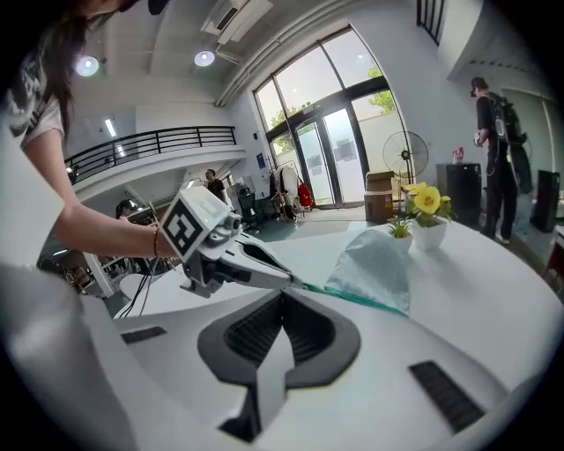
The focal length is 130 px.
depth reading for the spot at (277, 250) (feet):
1.6
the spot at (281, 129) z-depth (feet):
11.0
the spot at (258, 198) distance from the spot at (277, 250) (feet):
13.9
